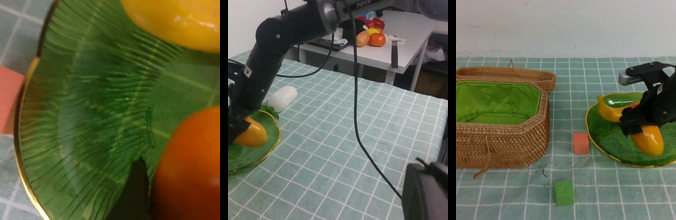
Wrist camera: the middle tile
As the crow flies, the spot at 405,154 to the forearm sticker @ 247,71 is 41.7cm.
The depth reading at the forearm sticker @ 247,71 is 47.2cm.
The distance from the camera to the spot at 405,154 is 67.6cm.
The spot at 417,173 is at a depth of 10.6cm.
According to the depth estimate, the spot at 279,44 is 43.5cm from the camera.
